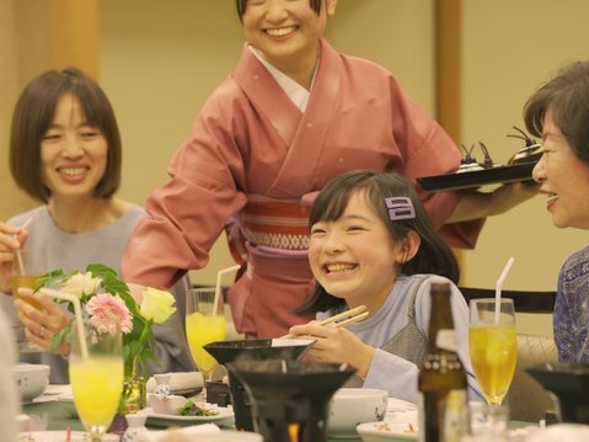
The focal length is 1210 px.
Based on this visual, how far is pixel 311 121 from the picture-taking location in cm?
340

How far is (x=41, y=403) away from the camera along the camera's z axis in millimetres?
2528

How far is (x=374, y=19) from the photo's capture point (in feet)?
20.3

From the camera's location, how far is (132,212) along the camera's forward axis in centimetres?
367

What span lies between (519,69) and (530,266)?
3.26 feet

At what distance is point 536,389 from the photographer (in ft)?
8.89

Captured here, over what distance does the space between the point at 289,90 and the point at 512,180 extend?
0.72m

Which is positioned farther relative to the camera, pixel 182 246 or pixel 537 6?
pixel 537 6

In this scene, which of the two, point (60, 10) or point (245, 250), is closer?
point (245, 250)

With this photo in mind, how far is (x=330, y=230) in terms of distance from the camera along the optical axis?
2.84 m

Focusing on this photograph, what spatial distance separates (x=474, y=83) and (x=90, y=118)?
3020 millimetres

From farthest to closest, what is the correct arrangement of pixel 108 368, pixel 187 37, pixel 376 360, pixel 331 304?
pixel 187 37, pixel 331 304, pixel 376 360, pixel 108 368

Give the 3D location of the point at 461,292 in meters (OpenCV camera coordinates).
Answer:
(0.43, 0.18, 3.11)

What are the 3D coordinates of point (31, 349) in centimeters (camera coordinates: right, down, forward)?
(-64, 31, 293)

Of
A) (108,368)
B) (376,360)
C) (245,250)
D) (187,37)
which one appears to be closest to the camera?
(108,368)

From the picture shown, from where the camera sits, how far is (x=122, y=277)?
3213mm

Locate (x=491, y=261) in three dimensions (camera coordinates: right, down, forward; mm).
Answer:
(980, 202, 6069)

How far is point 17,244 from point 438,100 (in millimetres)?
3317

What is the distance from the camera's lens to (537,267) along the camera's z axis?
608 centimetres

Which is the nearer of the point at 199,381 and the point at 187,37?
the point at 199,381

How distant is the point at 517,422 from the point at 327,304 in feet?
3.01

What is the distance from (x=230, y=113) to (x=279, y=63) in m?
0.20

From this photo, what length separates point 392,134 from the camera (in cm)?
346
